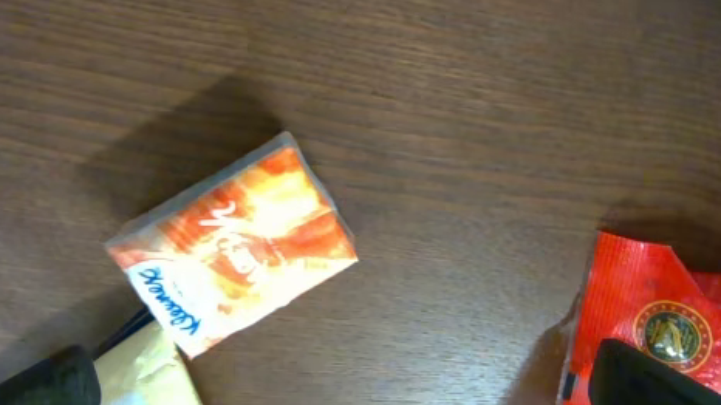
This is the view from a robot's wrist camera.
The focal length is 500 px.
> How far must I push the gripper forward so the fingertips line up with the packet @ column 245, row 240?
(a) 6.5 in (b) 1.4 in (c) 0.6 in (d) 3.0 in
d
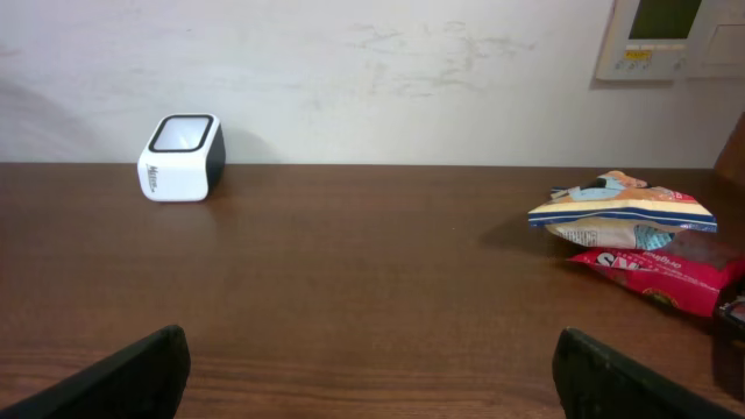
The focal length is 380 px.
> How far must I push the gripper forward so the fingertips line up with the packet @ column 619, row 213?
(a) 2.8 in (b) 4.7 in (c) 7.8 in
c
